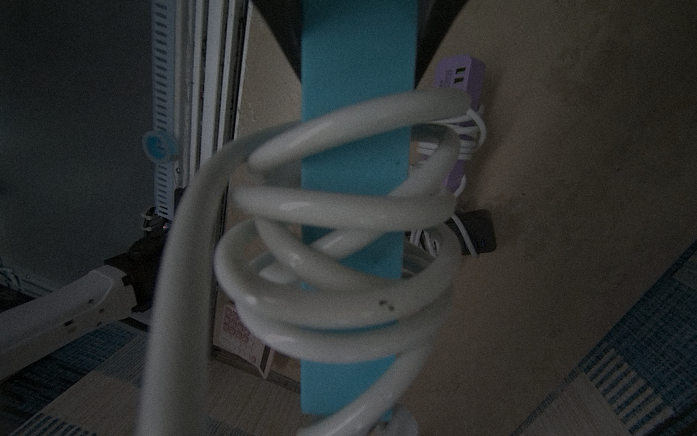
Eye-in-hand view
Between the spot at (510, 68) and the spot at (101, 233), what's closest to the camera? The spot at (510, 68).
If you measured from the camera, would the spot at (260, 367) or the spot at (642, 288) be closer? The spot at (642, 288).
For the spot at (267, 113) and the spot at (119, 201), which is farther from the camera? The spot at (119, 201).
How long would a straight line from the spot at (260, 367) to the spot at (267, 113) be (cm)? 47.9 cm.
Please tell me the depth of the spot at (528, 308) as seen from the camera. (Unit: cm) 41.5 cm.
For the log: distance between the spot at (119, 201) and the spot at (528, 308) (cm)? 77.5 cm.
